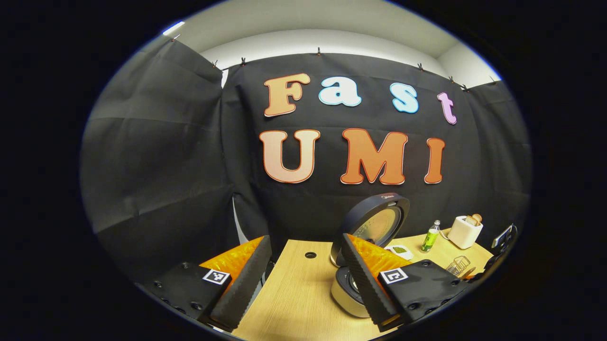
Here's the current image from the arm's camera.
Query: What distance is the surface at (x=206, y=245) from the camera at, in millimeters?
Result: 584 millimeters
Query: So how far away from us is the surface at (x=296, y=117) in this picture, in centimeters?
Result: 74.1 centimeters
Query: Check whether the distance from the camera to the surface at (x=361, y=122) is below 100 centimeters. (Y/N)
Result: Y
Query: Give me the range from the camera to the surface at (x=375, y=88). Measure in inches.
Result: 26.0 inches
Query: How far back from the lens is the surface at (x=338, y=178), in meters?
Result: 0.748 meters
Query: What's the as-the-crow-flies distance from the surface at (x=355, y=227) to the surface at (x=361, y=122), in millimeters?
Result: 609 millimeters
